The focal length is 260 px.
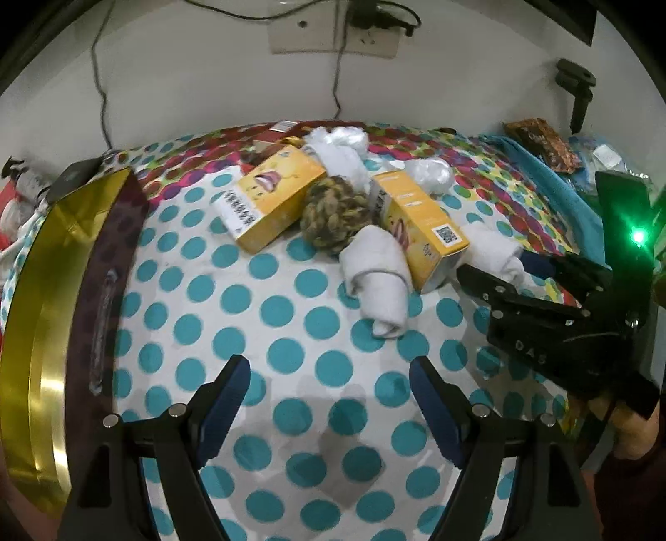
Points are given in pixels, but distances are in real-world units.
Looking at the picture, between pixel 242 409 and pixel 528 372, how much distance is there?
0.736 ft

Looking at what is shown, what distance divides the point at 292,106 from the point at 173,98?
0.189 meters

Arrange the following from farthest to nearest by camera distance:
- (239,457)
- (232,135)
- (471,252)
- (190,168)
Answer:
(232,135), (190,168), (471,252), (239,457)

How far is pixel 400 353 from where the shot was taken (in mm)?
167

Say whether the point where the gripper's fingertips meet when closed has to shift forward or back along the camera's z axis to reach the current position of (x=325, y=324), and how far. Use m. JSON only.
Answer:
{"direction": "forward", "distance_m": 0.045}

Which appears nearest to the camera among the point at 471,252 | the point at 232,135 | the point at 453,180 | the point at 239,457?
the point at 239,457

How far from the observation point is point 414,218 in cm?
16.2

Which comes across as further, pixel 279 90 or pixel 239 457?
pixel 279 90

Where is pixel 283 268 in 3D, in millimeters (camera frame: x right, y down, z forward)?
(-36, -15, 197)

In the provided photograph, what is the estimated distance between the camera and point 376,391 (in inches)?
6.06

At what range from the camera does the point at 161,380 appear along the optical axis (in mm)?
146

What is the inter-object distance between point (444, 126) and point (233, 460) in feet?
1.695

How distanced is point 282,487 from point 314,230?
6.74 inches

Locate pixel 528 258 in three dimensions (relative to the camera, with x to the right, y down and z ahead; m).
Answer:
(0.169, -0.025, 0.167)

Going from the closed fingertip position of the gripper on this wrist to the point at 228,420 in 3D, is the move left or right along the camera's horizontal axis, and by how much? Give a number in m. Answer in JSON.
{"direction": "left", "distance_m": 0.039}

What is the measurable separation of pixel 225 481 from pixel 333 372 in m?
0.105

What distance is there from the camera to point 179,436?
0.058 m

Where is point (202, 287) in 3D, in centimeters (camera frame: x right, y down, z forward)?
(-10.0, 0.0, 18.4)

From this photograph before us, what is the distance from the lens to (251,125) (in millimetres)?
321

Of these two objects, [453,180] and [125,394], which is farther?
[453,180]

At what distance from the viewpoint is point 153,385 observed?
0.468ft

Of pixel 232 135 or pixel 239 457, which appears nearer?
pixel 239 457

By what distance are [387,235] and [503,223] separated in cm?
18.4

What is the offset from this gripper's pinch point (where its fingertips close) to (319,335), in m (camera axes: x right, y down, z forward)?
(-0.006, -0.002, 0.041)

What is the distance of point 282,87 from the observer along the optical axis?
0.280 meters

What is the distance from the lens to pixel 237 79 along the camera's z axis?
10.04 inches

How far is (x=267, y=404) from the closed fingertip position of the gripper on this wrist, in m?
0.057
